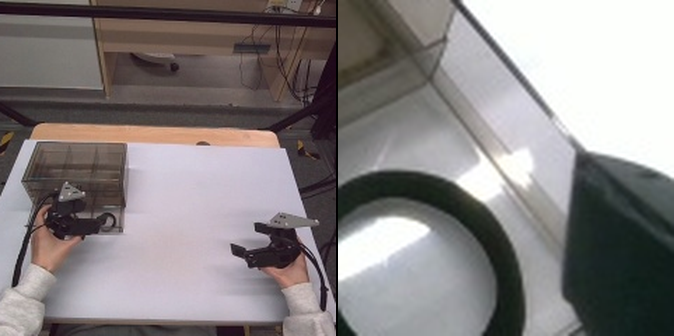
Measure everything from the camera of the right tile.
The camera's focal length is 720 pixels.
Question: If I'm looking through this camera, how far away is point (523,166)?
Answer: 7.0 inches

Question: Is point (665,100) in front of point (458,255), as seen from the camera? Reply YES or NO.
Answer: NO

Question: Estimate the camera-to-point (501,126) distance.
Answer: 7.1 inches

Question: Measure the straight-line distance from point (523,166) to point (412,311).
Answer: 1.8 inches

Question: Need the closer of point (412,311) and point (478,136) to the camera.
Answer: Point (412,311)

